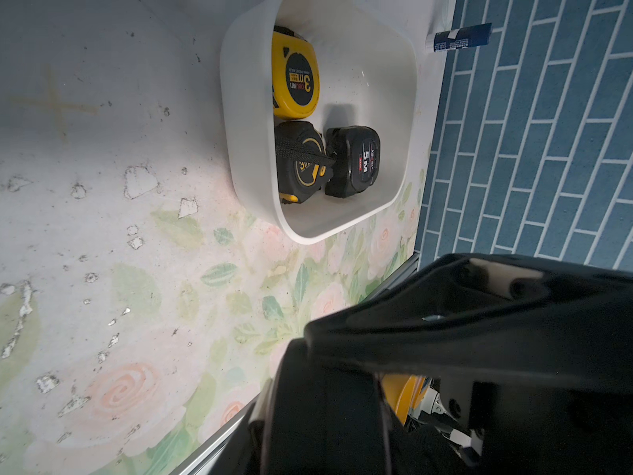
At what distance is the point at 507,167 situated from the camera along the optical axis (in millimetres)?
587

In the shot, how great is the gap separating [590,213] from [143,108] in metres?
0.737

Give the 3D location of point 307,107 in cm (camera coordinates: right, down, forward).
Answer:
(-0.7, -10.2, 23.2)

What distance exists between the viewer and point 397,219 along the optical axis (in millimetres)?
560

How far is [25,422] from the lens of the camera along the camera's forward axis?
15.2 cm

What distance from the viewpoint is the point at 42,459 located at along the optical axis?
0.527ft

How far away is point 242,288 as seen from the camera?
10.29 inches

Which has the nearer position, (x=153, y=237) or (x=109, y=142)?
(x=109, y=142)

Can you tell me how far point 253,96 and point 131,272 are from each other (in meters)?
0.134

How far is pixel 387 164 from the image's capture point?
14.04 inches

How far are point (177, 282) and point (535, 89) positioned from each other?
2.280 feet

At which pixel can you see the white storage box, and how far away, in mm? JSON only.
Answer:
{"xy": [247, 164], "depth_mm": 193}

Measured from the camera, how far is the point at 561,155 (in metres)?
0.530

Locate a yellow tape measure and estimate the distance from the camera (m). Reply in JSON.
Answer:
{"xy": [296, 74], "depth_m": 0.217}

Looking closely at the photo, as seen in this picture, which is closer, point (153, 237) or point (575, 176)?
point (153, 237)

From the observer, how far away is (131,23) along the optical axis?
0.155m

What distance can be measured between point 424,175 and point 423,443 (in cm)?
63.7

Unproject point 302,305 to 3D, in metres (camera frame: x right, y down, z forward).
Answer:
(-0.019, 0.085, 0.348)

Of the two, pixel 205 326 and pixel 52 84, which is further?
pixel 205 326
